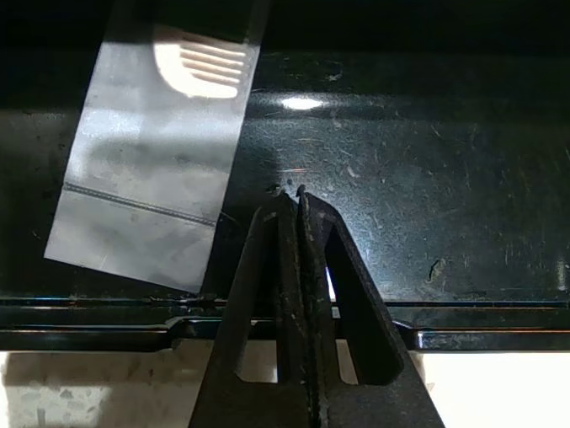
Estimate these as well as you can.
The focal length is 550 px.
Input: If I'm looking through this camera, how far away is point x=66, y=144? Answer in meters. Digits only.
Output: 0.131
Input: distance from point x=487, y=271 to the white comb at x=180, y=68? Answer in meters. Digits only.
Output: 0.090
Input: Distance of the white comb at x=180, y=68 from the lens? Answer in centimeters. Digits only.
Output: 13.2
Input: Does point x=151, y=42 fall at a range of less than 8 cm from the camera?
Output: nope
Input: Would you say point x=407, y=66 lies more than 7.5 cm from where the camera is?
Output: yep
